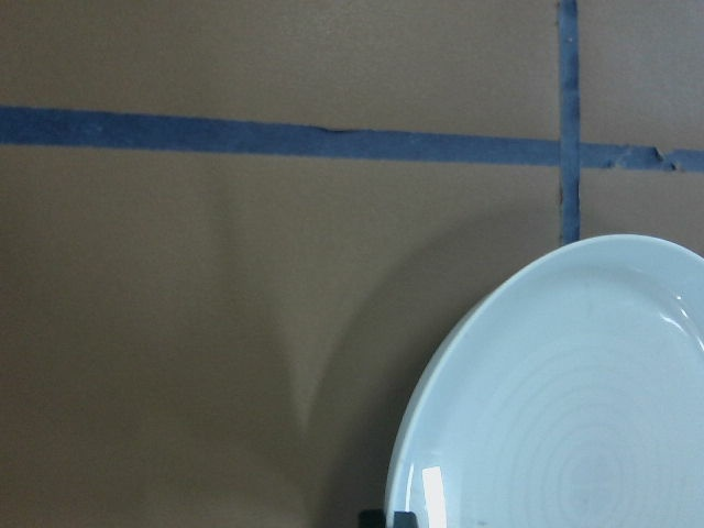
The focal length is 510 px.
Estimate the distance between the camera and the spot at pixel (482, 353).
17.6 cm.

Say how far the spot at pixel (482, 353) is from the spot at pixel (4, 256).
14.4 cm.

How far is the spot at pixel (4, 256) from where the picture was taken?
12.9 cm.

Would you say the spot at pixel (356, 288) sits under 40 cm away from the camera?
Yes.

